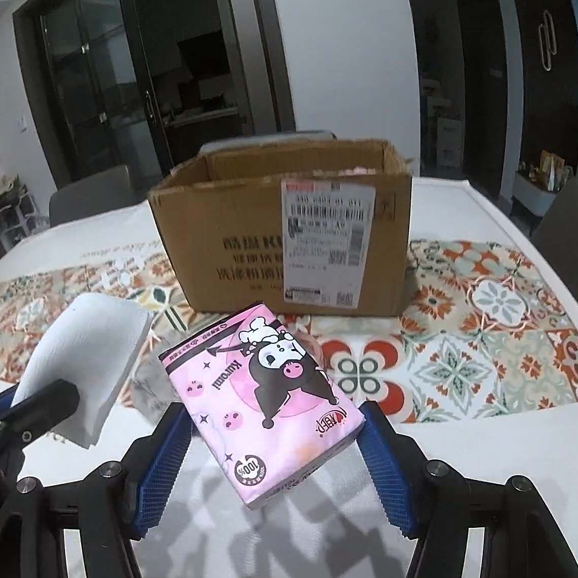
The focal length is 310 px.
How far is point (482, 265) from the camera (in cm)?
34.6
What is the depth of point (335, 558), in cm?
15.8
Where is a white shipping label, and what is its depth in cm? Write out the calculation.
Position in the image: (326, 241)
Edges: (282, 240), (368, 247)
Size in the image = sqrt((368 - 282)**2 + (247 - 240)**2) = 86 px
Real size ~ 7.4 cm
Distance = focal length * real size / size in the image = 310 * 7.4 / 86 = 26.7 cm
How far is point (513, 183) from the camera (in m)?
1.73
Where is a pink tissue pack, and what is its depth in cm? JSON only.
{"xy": [261, 401], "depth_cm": 10.4}
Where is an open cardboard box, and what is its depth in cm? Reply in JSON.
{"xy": [283, 234], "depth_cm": 25.8}
